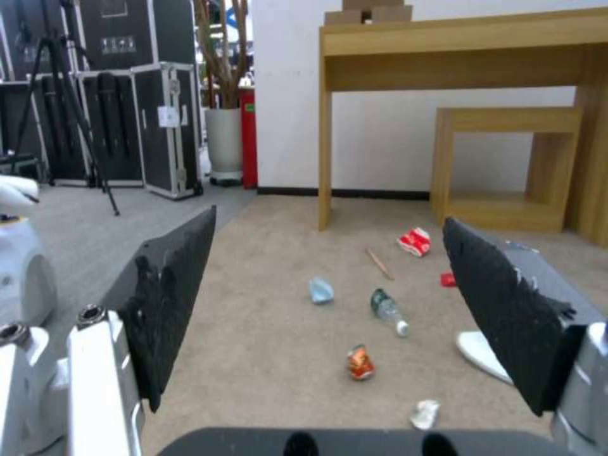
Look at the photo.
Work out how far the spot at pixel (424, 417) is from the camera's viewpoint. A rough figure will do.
0.7 m.
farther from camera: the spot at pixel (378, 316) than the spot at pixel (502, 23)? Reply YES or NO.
NO.
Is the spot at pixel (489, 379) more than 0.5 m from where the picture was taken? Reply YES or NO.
YES.
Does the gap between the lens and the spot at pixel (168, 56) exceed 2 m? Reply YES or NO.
YES.
